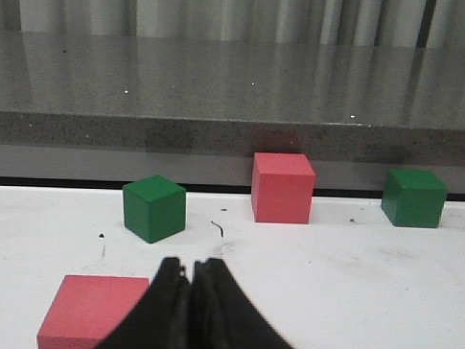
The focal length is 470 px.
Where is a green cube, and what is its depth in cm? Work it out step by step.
Position in the image: (154, 207)
Endpoints: (154, 175), (154, 243)
Size in the image = 243 - 175 = 68 px
Real size ~ 7.2 cm
Distance from the camera = focal length * real size / size in the image = 470 * 7.2 / 68 = 49.8 cm
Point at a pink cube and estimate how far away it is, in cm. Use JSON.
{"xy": [87, 322], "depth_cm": 28.7}
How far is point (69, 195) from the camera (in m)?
0.568
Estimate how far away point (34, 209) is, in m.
0.535
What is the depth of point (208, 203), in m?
0.560
